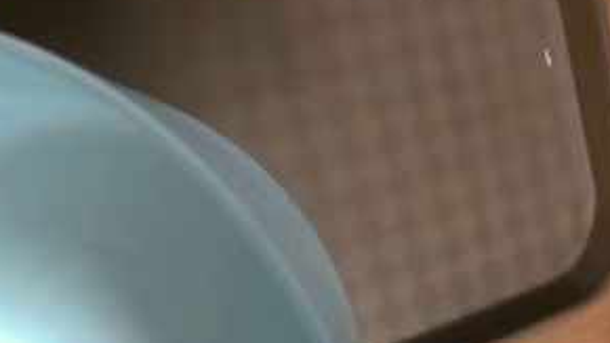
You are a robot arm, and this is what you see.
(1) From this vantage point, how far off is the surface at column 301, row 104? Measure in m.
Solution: 0.273
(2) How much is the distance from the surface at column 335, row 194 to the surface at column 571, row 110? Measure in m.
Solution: 0.124
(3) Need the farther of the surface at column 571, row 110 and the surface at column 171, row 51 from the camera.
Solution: surface at column 571, row 110
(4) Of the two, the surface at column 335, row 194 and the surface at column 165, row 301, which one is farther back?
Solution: surface at column 335, row 194
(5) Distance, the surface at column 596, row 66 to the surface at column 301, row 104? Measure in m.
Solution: 0.140
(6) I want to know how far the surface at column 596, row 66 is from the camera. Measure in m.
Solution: 0.305
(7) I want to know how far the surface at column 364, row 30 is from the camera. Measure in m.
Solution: 0.281
